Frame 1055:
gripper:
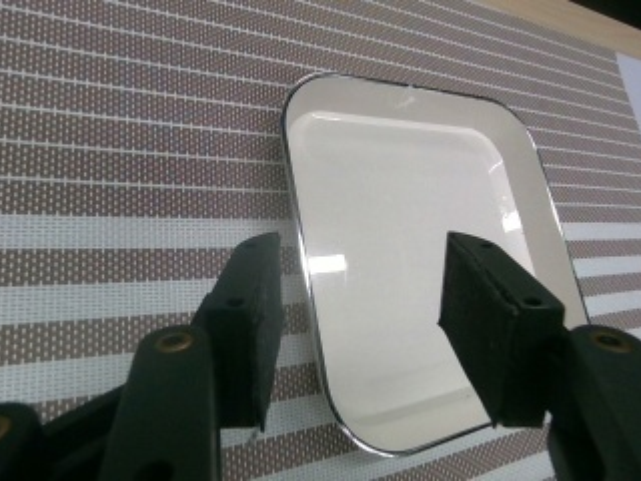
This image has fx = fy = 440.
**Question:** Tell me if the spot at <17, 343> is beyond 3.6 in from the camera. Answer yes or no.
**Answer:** yes

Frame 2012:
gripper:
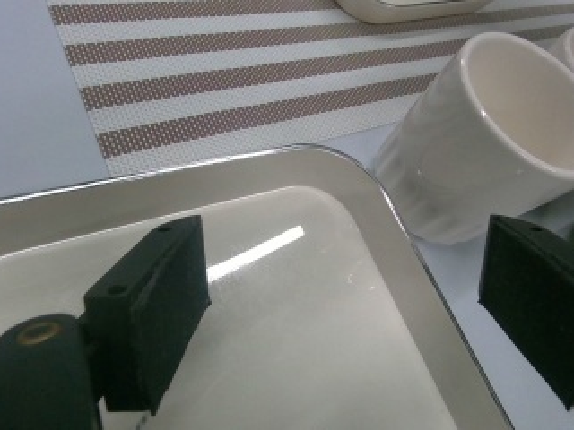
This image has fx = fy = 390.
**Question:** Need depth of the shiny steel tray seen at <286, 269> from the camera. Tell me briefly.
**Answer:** 5.8 in.

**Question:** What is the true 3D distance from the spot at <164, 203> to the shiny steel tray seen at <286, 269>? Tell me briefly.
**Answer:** Best guess: 2.0 in.

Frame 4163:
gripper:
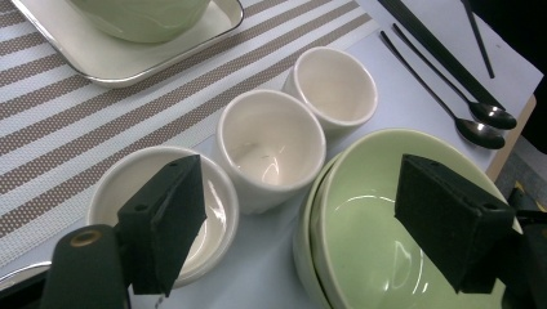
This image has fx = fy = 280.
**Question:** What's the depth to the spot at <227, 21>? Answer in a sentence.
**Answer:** Its depth is about 10.3 in.

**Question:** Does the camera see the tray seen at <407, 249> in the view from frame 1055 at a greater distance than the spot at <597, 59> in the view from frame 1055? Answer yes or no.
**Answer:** no

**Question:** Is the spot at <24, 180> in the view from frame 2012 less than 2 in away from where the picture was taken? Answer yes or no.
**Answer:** no

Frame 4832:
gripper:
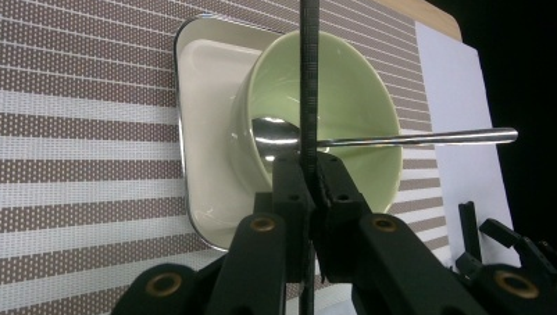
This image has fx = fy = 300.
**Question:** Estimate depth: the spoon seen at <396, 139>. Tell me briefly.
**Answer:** Somewhere near 8.1 in.

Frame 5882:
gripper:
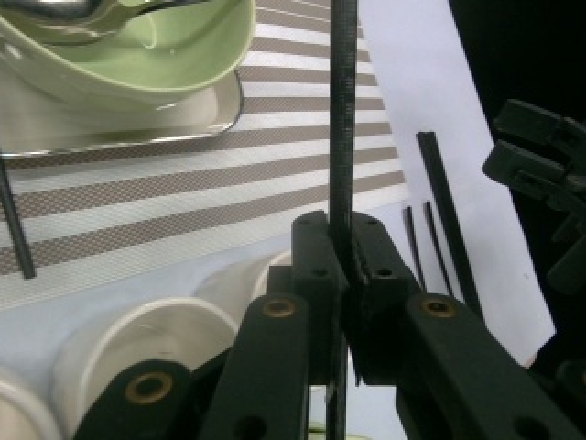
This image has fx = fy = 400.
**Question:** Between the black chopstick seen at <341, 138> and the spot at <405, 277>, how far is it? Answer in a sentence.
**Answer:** My estimate is 1.3 in.

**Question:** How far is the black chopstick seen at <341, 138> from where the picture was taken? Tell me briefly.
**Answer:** Depth: 3.5 in.

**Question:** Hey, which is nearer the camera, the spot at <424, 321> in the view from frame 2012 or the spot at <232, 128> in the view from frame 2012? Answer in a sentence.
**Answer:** The spot at <424, 321> in the view from frame 2012 is closer.

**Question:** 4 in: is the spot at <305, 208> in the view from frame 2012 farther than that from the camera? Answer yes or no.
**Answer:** yes

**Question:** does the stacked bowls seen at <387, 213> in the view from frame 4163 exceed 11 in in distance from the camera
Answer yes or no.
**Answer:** no

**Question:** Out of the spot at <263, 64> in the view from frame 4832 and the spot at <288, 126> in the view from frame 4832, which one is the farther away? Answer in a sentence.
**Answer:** That would be the spot at <288, 126> in the view from frame 4832.

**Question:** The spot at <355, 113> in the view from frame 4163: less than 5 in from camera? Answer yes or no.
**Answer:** no

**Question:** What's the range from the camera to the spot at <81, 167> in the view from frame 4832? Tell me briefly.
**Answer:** Estimated at 6.1 in.

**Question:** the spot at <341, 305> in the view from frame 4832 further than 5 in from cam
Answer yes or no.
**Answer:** yes

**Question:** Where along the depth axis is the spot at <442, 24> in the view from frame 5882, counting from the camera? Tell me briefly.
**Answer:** 18.1 in from the camera.

